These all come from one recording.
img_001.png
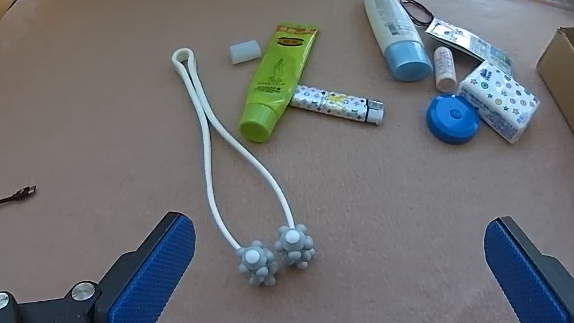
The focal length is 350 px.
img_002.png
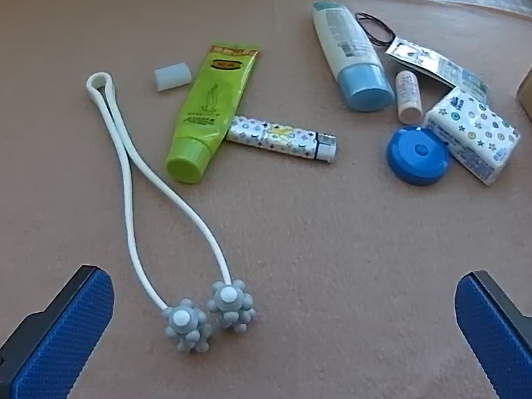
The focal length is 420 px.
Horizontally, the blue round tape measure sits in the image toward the right.
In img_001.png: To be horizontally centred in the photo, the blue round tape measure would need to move left.
